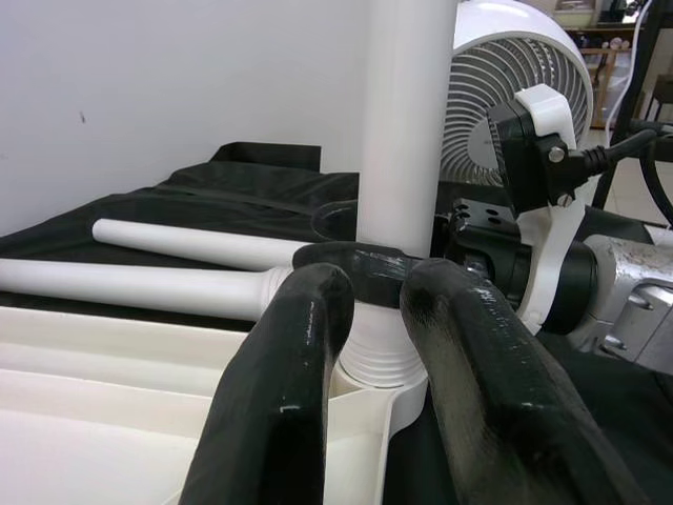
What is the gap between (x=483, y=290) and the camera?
7.6 centimetres

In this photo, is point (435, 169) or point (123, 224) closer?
point (435, 169)

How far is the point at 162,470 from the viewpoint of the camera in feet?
0.711

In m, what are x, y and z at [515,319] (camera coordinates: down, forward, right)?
(0.011, 0.070, 0.029)

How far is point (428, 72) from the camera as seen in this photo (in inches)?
6.78

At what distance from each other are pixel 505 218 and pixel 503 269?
0.096 feet

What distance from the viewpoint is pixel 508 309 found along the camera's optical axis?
0.236ft

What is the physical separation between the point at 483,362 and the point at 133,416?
0.241 metres

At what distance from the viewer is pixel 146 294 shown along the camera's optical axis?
1.007 ft

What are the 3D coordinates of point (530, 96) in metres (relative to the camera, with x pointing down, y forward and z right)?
(-0.067, 0.182, 0.081)

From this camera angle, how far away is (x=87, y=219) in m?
0.456

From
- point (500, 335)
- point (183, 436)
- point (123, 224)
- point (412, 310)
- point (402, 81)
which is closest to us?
point (500, 335)

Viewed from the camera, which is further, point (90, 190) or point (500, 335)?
point (90, 190)

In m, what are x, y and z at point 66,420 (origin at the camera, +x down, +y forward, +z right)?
(0.096, 0.243, -0.157)

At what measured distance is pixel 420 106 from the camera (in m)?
0.176

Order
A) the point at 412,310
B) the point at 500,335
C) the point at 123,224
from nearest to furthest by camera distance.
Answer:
the point at 500,335 → the point at 412,310 → the point at 123,224

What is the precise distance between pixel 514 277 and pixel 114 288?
27.2 centimetres

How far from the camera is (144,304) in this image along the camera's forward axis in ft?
1.026

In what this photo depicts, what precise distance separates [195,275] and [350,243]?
0.545 ft

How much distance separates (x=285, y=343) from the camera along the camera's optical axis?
6.5 cm

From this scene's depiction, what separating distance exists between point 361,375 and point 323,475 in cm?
16.2

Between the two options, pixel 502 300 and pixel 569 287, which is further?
pixel 569 287

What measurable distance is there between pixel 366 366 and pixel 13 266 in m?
0.305
